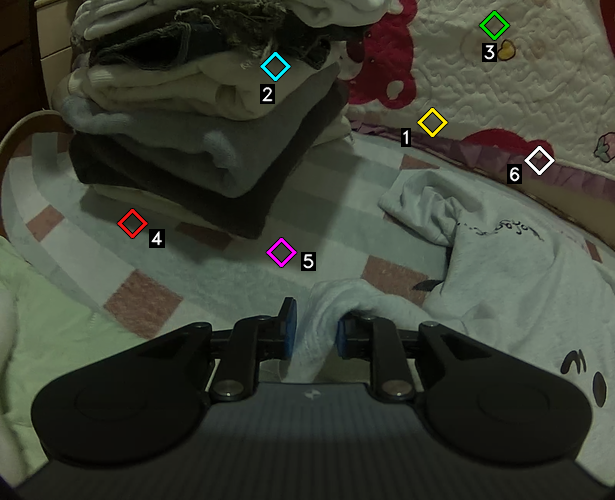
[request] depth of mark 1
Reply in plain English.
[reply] 46.2 cm from the camera.
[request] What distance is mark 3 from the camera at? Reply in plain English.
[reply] Mark 3 sits about 29.8 cm away.
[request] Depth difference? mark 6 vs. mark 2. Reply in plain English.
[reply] Mark 6 is farther by 22.4 cm.
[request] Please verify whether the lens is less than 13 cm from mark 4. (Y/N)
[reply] N
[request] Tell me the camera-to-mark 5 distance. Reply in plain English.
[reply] Its depth is about 28.5 cm.
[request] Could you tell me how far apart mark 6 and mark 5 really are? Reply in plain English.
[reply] They're about 50.3 cm apart.
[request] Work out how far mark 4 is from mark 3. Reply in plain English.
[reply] I get 60.9 cm.
